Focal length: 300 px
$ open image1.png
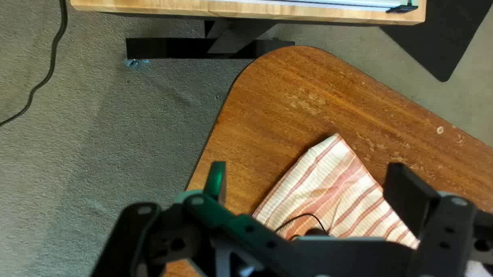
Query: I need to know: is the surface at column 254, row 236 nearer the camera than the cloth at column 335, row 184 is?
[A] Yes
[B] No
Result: [A]
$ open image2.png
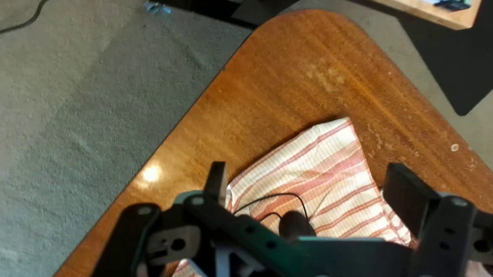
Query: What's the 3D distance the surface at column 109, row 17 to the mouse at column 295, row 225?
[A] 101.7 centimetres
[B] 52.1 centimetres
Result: [A]
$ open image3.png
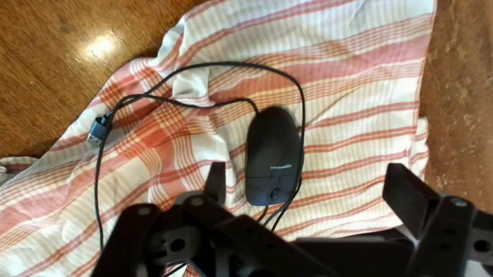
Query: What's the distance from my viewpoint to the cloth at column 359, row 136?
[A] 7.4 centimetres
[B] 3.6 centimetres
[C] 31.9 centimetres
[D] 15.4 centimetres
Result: [C]
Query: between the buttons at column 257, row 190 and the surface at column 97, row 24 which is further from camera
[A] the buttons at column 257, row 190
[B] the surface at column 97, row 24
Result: [A]
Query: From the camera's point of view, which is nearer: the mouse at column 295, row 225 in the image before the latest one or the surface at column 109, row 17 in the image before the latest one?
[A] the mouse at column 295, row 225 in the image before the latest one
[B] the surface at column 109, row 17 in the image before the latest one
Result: [A]
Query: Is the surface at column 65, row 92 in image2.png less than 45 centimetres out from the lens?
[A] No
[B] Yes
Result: [A]
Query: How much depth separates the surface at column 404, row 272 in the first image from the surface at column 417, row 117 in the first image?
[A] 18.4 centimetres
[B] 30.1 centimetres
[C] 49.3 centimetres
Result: [C]
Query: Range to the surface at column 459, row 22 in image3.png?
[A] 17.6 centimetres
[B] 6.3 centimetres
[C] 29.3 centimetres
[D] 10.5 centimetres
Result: [C]
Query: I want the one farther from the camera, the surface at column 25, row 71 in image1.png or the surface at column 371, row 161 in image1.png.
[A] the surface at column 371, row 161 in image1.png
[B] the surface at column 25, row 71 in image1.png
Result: [B]
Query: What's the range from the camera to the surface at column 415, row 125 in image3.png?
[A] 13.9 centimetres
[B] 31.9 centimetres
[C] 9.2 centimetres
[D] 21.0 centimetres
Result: [B]
